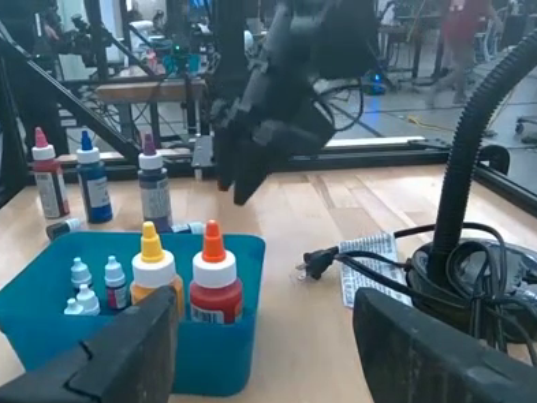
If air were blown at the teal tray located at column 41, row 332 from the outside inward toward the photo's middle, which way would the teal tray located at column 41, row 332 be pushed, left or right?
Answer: right
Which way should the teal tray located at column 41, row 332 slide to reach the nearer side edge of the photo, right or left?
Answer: left
